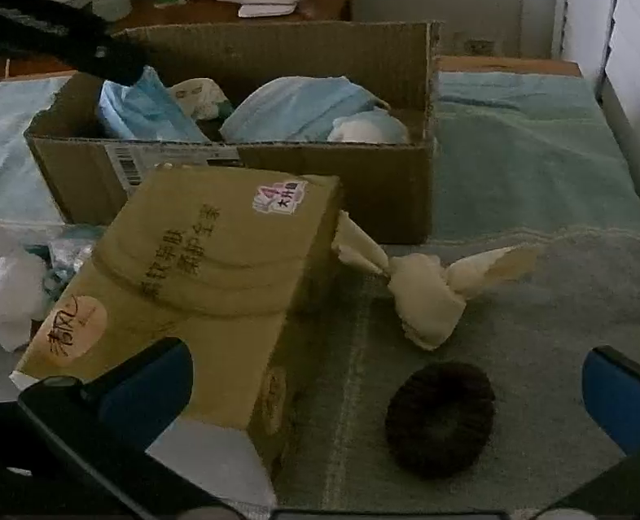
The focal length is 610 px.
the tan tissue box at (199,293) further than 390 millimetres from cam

no

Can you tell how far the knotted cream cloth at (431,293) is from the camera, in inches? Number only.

9.7

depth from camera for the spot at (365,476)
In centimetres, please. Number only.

22.0

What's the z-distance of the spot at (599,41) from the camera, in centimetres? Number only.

46.3

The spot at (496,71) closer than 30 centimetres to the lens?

no

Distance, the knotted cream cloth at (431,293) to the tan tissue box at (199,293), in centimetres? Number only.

9.4

